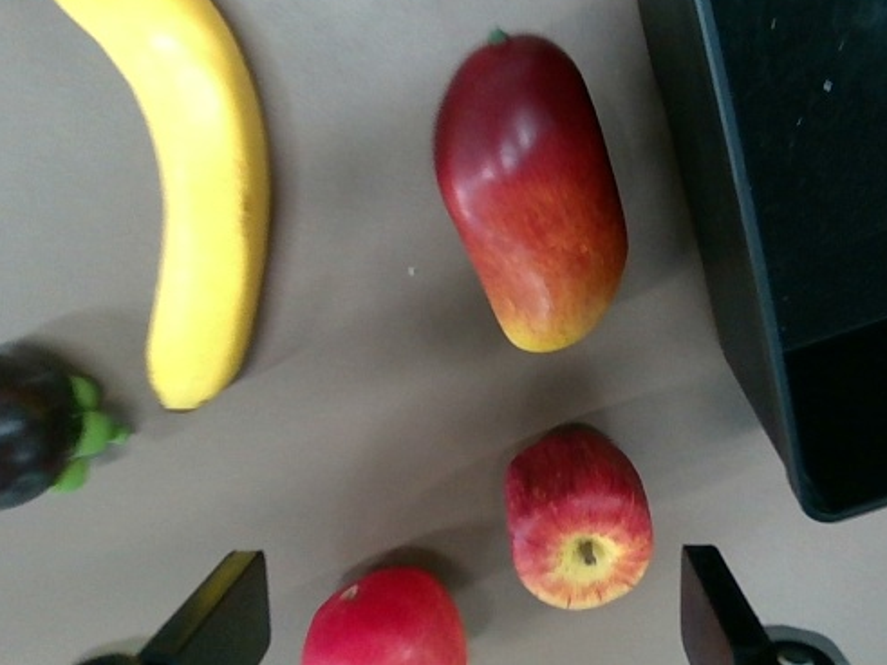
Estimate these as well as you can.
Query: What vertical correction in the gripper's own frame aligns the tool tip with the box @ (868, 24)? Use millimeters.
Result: Up 162 millimeters.
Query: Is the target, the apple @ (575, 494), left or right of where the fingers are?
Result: Right.
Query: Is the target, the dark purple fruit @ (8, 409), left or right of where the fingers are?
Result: Left.
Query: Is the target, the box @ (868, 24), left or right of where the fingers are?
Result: Right.
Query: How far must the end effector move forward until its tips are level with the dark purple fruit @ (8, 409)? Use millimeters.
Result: ~101 millimeters.
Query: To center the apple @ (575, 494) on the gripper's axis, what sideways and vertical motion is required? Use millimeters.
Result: Right 32 millimeters / down 29 millimeters.
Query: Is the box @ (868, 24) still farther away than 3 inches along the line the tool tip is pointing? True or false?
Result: True.
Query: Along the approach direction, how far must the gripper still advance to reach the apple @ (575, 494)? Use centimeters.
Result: ~12.2 centimeters.
